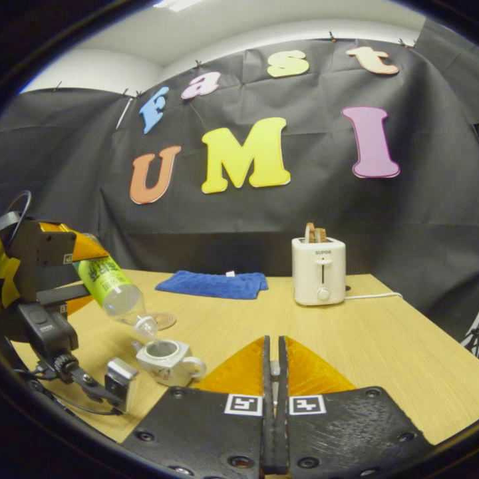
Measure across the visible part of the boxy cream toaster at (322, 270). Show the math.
Real span ≈ 12.6 cm
Endpoints: (292, 272), (344, 270)
Span in pixels = √((344 − 292)² + (272 − 270)²) = 52 px
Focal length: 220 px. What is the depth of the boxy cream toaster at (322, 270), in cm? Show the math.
Distance from the camera = focal length × real span ÷ span in pixels = 220 × 12.6 ÷ 52 = 53.3 cm
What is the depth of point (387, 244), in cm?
67.4
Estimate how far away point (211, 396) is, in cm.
7.0
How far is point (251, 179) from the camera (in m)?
0.76
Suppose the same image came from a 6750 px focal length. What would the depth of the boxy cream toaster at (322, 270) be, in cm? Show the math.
Distance from the camera = focal length × real span ÷ span in pixels = 6750 × 12.6 ÷ 52 = 1635.6 cm
